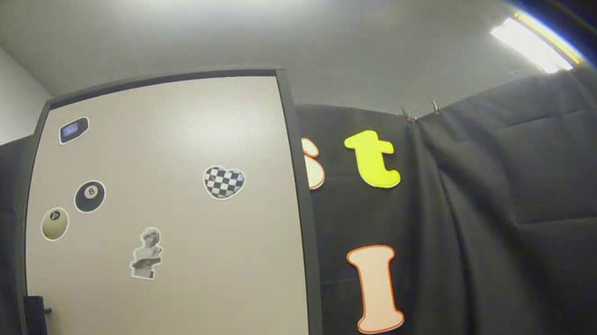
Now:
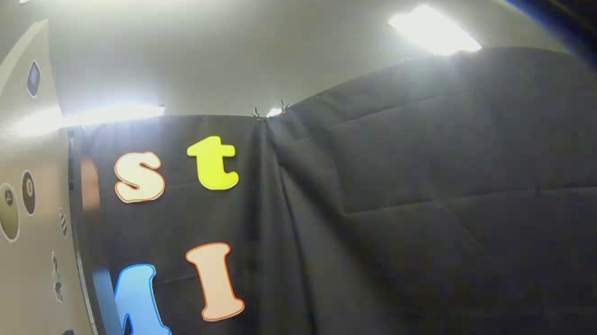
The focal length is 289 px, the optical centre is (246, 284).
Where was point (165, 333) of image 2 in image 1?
out of view
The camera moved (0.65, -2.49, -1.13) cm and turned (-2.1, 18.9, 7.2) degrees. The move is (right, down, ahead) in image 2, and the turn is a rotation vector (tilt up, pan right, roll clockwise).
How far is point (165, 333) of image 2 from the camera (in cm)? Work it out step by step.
Match in image 1: out of view, so can't triangulate
Depth ≈ 88.8 cm
